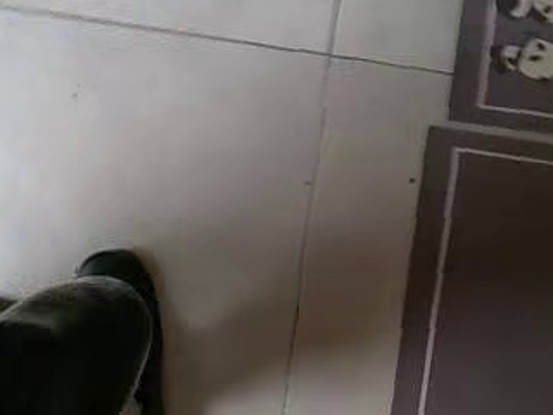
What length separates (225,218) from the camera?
2.079ft

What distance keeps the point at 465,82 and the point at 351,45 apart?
0.113 meters

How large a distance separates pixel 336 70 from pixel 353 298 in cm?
21.1

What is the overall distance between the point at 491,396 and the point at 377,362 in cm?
11.9

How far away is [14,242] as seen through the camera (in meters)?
0.634

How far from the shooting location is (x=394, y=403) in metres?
0.647

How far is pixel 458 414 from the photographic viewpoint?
2.139 feet

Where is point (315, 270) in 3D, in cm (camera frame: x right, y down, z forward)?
(3.6, 5.9, 63.7)

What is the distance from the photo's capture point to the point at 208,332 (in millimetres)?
637

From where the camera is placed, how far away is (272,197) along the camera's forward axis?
2.083 ft

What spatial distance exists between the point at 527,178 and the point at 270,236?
248 mm

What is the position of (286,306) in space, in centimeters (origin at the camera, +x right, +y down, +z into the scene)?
(0.9, 9.2, 63.8)

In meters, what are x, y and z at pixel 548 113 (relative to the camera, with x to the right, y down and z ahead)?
(0.259, -0.089, 0.647)

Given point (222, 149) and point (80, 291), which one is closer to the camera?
point (80, 291)

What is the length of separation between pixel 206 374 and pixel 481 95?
0.366 meters

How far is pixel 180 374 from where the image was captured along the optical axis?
0.638m

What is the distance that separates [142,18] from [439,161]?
0.300m

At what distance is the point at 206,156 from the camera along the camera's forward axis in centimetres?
63.3

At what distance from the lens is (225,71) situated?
632mm

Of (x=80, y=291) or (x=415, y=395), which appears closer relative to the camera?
(x=80, y=291)
